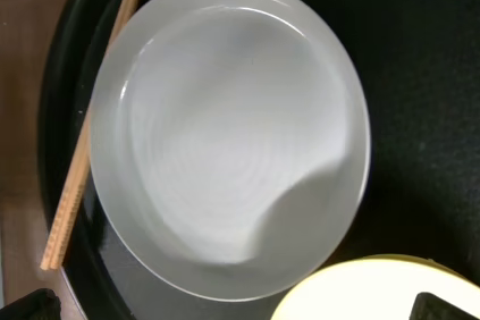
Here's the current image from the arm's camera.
Input: Based on the wrist camera, what up or down move of the end effector aligns it with the black tray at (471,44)?
Output: I'd say 5.6 cm up.
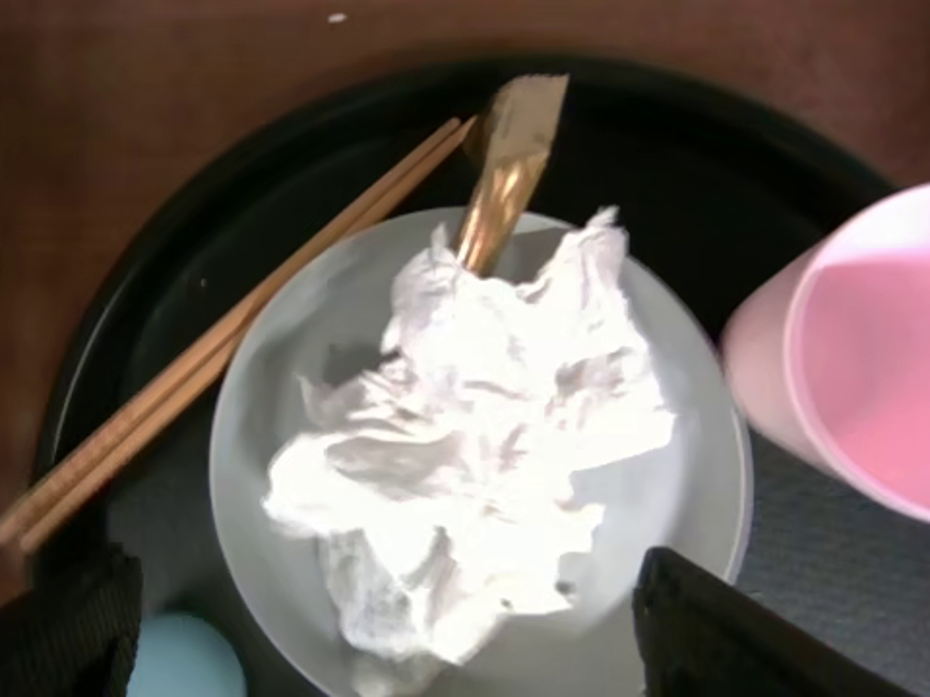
Input: Based on the wrist camera, what up or down move of the end effector aligns it with the black tray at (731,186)?
Output: I'd say 3.1 cm up.
